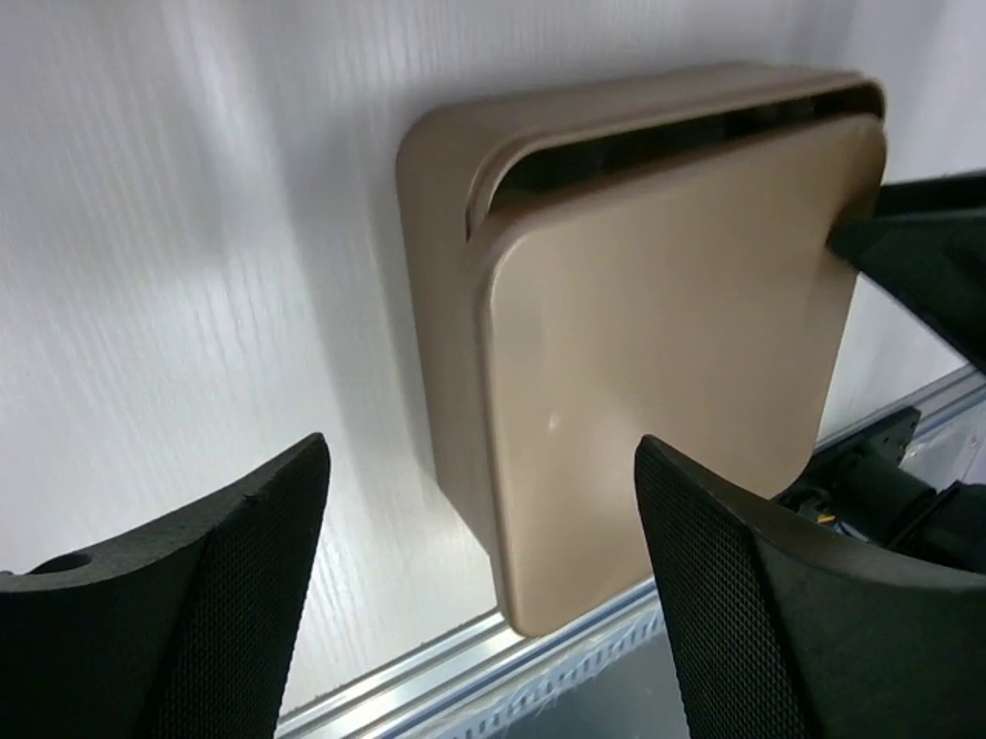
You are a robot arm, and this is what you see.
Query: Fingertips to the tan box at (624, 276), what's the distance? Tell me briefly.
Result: Measured from the fingertips, the tan box at (624, 276) is 7 cm away.
